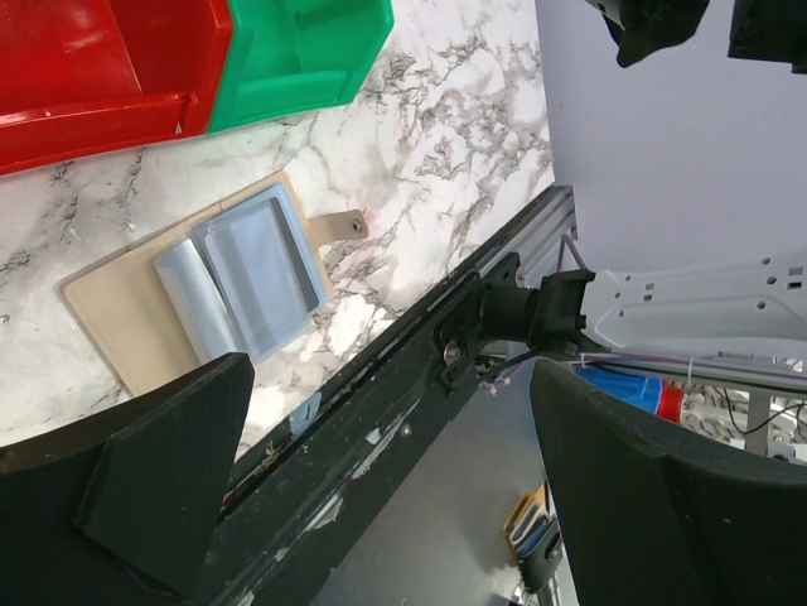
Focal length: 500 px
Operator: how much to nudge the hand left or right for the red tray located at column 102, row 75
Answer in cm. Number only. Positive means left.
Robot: 14.5
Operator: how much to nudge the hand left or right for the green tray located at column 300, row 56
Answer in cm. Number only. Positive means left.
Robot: 6.7
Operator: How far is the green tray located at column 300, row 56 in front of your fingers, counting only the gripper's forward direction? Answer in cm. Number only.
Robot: 27.0
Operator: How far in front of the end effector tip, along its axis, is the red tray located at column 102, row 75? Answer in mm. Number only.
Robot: 165
